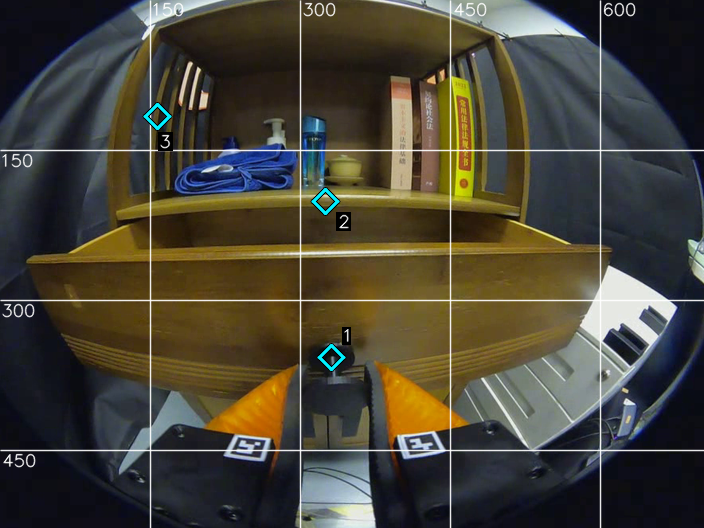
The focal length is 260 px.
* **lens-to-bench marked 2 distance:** 26.7 centimetres
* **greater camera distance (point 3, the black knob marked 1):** point 3
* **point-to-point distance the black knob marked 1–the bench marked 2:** 18.8 centimetres
